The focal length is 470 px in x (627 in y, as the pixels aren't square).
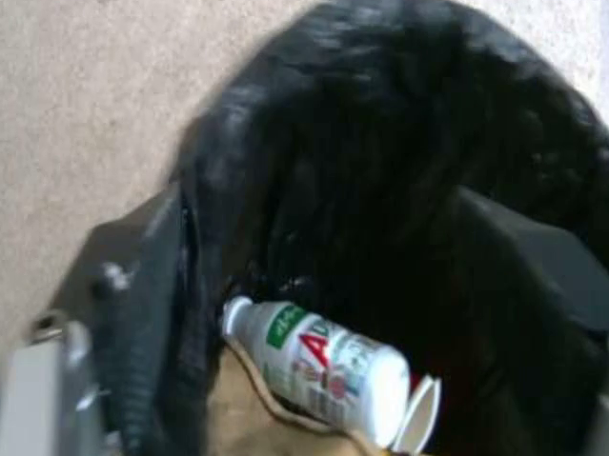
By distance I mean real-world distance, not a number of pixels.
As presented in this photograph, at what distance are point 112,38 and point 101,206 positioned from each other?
14.4cm

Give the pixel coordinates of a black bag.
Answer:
(420, 98)

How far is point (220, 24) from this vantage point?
0.51m

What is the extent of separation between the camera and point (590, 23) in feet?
2.60

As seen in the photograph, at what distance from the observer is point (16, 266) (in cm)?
35.6

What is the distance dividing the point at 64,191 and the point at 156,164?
0.08m

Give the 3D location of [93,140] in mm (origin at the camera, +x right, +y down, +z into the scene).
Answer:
(-193, -60, 415)

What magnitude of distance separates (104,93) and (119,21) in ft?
0.23

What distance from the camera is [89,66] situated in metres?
0.44

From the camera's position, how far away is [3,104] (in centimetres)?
39.6

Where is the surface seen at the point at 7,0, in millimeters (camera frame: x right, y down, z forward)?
(-289, -166, 431)

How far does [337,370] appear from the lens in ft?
0.95

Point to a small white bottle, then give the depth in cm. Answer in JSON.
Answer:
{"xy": [326, 367], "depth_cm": 29.2}

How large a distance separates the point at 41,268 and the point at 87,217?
0.05 metres

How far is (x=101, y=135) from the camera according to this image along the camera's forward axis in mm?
419

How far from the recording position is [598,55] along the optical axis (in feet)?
2.52
